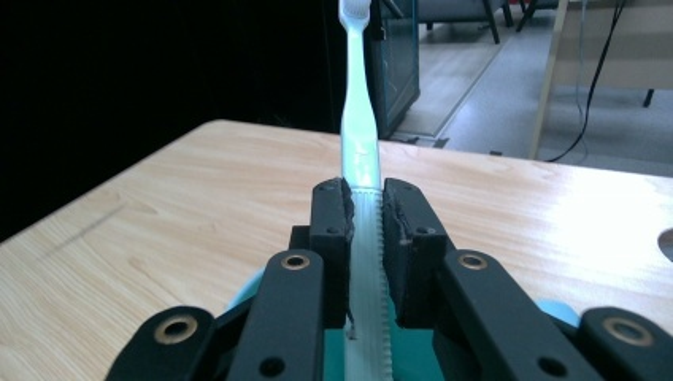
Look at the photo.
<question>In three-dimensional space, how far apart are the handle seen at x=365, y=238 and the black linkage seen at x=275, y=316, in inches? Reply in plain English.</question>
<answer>The direct distance between the handle seen at x=365, y=238 and the black linkage seen at x=275, y=316 works out to 1.9 inches.</answer>
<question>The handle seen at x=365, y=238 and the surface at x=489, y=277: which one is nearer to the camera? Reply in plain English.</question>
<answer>Comparing the handle seen at x=365, y=238 and the surface at x=489, y=277, the smaller distance from the camera belongs to the surface at x=489, y=277.</answer>
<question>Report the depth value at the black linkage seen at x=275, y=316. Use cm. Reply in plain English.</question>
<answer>The black linkage seen at x=275, y=316 has a depth from the camera of 5.6 centimetres.</answer>
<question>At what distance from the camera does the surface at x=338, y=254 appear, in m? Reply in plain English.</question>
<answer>In this image, the depth of the surface at x=338, y=254 is roughly 0.076 metres.</answer>
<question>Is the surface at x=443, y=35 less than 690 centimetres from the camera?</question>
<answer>Yep.</answer>
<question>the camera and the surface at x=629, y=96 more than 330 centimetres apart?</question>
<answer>Nope.</answer>
